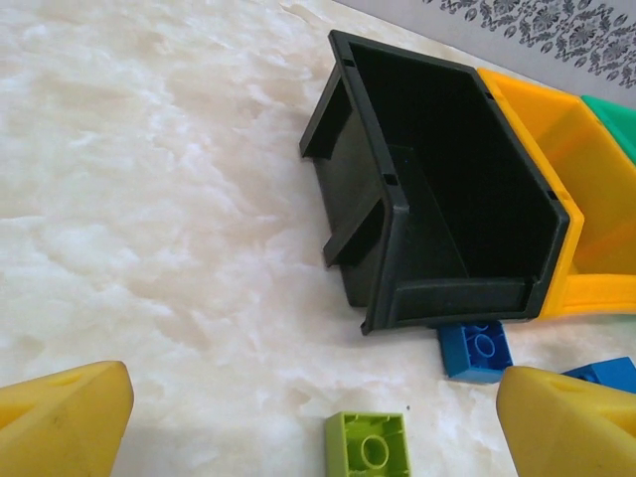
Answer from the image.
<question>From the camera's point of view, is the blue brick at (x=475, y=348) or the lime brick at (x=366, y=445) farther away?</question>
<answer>blue brick</answer>
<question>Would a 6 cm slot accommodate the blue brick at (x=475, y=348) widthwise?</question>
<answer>yes</answer>
